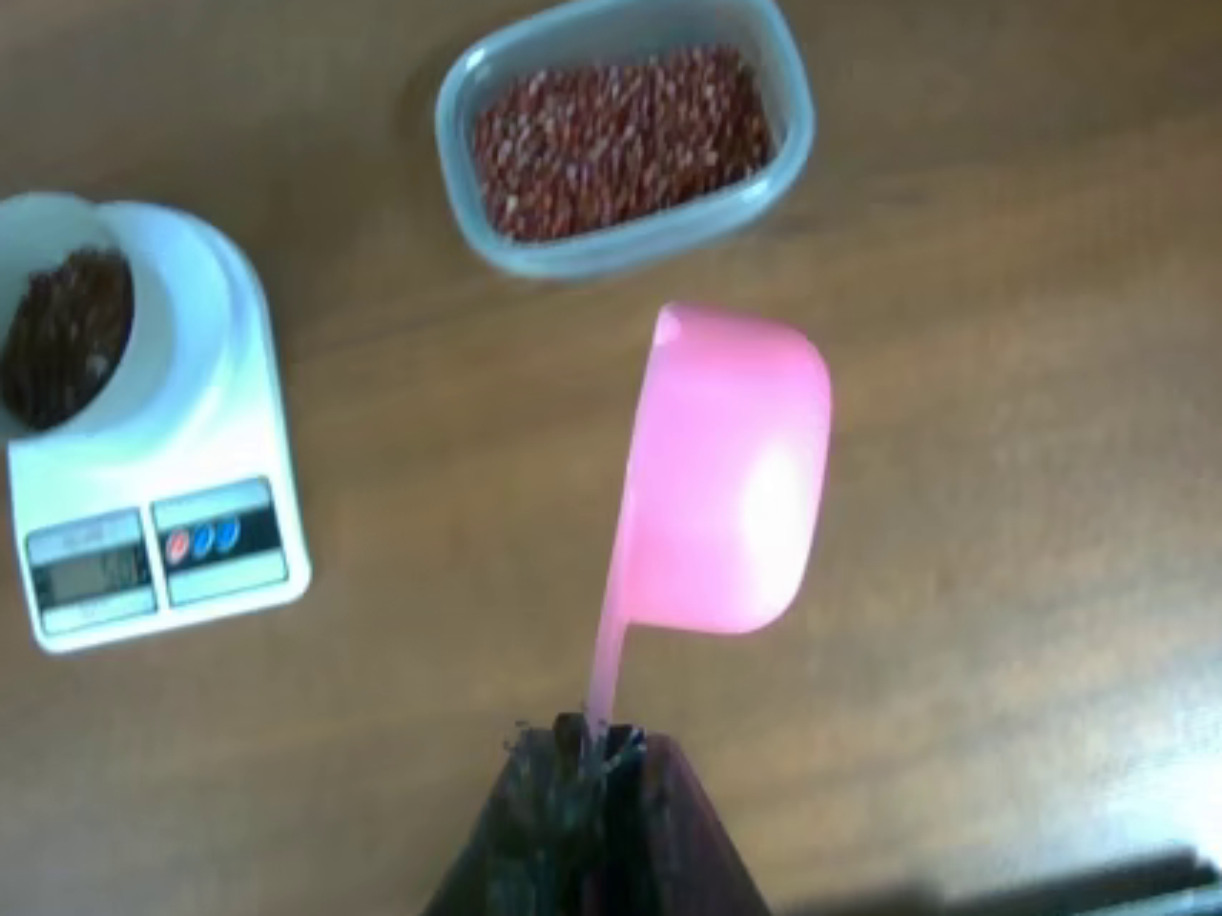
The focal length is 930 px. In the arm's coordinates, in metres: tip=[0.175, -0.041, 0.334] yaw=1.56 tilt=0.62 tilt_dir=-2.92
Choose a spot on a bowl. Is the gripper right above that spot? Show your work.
Bowl: at (702, 4)
Going straight down, the gripper lands at: (741, 647)
Offset right in the picture ~ -0.010 m
Offset up in the picture ~ 0.286 m
Picture right, in the arm's axes = (cos(yaw), sin(yaw)) = (cos(1.56), sin(1.56)) = (0.011, 1.000)
Picture up, in the arm's axes = (-sin(yaw), cos(yaw)) = (-1.000, 0.011)
Move = offset right * picture right + offset up * picture up = -0.010 * (0.011, 1.000) + 0.286 * (-1.000, 0.011) = (-0.286, -0.007) m
New position = tip + move = (0.175, -0.041) + (-0.286, -0.007) = (-0.111, -0.048) m
Distance to move = sqrt((-0.286)**2 + (-0.007)**2) = 0.286 m
Lined up (within 0.02 m)? 0.286 >= 0.02, so no
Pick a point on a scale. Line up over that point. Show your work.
Scale: at (155, 502)
Going straight down, the gripper lands at: (741, 647)
Offset right in the picture ~ -0.294 m
Offset up in the picture ~ 0.069 m
Picture right, in the arm's axes = (cos(yaw), sin(yaw)) = (cos(1.56), sin(1.56)) = (0.011, 1.000)
Picture up, in the arm's axes = (-sin(yaw), cos(yaw)) = (-1.000, 0.011)
Move = offset right * picture right + offset up * picture up = -0.294 * (0.011, 1.000) + 0.069 * (-1.000, 0.011) = (-0.072, -0.293) m
New position = tip + move = (0.175, -0.041) + (-0.072, -0.293) = (0.103, -0.334) m
Distance to move = sqrt((-0.072)**2 + (-0.293)**2) = 0.302 m
Lined up already (within 0.02 m)? 0.302 >= 0.02, so no
